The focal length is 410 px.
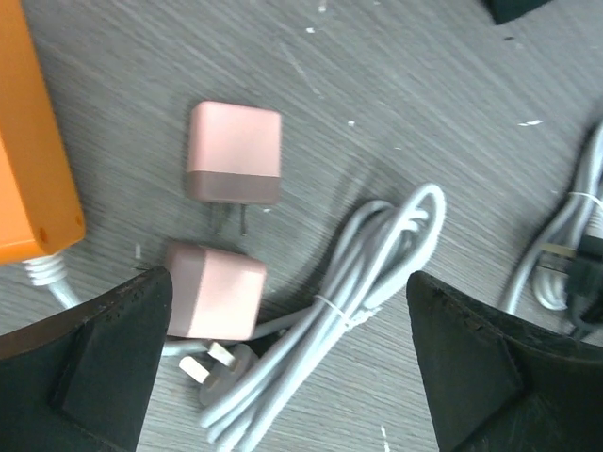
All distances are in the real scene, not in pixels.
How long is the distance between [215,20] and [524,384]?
202 mm

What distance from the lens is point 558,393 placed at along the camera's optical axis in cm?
6.4

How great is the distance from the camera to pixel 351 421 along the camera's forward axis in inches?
10.26

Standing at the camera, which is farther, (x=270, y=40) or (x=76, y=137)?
(x=270, y=40)

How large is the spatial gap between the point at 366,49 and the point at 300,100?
2.12 inches

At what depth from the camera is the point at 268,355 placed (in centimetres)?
19.4

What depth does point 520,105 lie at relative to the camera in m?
0.300

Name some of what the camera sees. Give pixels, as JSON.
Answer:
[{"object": "tied white cable", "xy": [348, 301]}]

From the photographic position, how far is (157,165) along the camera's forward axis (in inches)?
7.75

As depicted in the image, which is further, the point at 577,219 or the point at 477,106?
the point at 577,219

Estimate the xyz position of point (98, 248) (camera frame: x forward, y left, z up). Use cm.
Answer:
(18.9, 9.6, -1.0)

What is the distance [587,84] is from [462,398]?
34.0 centimetres

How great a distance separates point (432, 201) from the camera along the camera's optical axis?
232 mm

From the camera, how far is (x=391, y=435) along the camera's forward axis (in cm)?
27.6

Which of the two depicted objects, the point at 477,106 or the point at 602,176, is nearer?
the point at 477,106

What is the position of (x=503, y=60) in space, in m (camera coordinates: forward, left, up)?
(0.289, -0.143, 0.117)

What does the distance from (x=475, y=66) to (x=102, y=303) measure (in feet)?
0.901

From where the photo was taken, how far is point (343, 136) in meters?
0.239
